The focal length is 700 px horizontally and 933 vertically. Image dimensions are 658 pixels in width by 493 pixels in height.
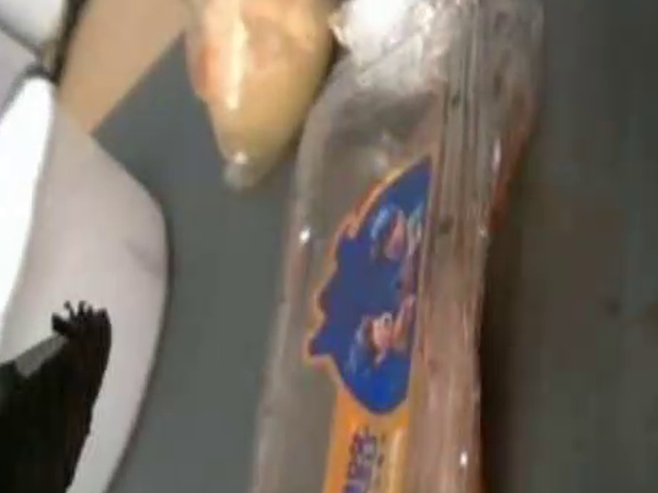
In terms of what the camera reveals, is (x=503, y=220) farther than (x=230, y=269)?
No

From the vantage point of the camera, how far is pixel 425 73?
0.28 meters

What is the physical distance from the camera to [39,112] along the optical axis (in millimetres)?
436

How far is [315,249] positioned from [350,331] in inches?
1.73

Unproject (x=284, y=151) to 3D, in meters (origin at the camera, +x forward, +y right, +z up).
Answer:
(0.366, -0.023, 0.036)

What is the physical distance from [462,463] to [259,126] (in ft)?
0.63

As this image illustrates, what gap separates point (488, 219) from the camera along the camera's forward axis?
0.831ft

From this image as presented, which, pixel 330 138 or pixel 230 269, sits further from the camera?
pixel 230 269

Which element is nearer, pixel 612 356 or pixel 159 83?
pixel 612 356

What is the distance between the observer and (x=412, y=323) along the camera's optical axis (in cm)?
22.9

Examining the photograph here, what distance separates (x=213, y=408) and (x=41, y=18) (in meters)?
0.81

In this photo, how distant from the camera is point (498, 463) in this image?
22.0 cm

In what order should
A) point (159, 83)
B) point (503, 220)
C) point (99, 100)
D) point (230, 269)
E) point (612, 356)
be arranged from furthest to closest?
point (99, 100) → point (159, 83) → point (230, 269) → point (503, 220) → point (612, 356)

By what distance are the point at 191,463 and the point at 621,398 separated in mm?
224

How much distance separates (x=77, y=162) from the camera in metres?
0.40

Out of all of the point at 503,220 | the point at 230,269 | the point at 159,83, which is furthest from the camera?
the point at 159,83

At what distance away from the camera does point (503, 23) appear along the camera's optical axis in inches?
10.83

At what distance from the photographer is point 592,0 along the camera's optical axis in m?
0.25

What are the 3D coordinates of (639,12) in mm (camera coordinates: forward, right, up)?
(234, 102, 57)

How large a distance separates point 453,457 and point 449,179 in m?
0.08

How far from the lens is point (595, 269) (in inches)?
8.53

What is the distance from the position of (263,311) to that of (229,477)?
63mm

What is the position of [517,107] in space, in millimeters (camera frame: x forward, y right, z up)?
(255, 67, 37)
